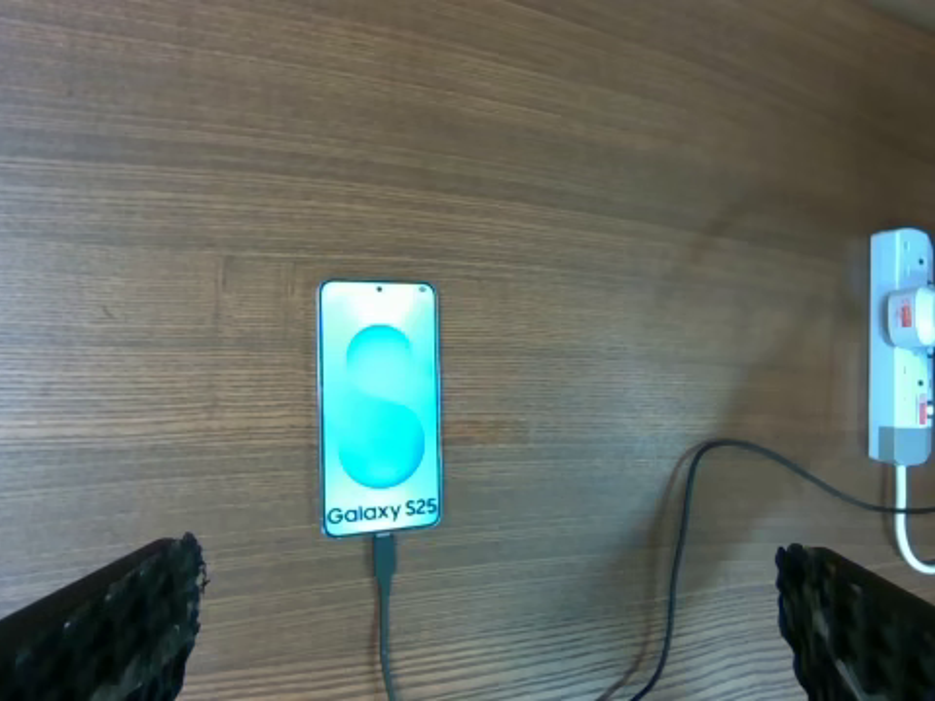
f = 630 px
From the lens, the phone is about 36.7 centimeters away.
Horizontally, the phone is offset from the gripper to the left.
